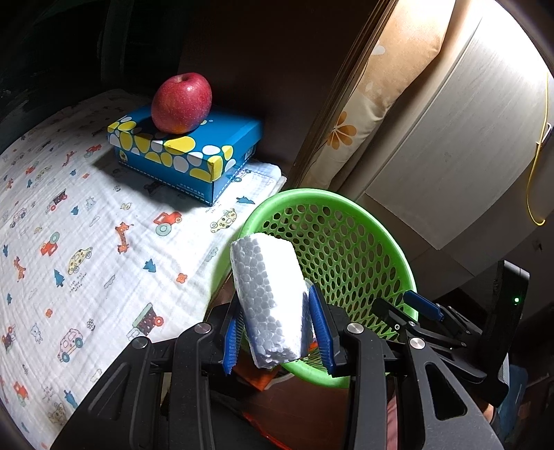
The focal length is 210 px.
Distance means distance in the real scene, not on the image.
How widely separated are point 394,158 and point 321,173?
0.281 m

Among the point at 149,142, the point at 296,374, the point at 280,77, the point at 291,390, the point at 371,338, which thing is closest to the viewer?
the point at 371,338

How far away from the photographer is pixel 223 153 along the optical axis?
0.245m

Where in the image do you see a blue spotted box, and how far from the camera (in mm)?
[187,155], 232 mm

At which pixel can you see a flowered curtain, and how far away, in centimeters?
(364,114), 50.7 centimeters

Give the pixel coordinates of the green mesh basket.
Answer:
(346,215)

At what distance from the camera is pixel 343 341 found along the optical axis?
73 millimetres

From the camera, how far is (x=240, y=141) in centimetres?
27.5

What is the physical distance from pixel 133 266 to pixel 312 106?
0.343m

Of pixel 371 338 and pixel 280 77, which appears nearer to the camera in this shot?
pixel 371 338

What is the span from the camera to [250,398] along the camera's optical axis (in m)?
0.618

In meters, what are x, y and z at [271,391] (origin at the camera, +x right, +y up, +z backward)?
(-0.017, -0.593, -0.654)

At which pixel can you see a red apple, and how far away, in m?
(182, 103), 0.206 m

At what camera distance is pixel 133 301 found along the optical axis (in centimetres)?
19.6

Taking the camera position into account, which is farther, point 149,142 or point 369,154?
point 369,154

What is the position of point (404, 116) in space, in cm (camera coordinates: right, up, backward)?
(37.5, 34.8, -46.8)

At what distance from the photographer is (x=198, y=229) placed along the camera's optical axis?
10.78 inches

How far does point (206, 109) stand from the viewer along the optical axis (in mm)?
241

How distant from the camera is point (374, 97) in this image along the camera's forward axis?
457mm

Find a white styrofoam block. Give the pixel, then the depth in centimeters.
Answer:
(268, 301), 9.7 centimeters

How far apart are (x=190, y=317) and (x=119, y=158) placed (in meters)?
0.305

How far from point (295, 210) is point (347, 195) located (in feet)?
1.707

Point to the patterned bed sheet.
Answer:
[69,242]
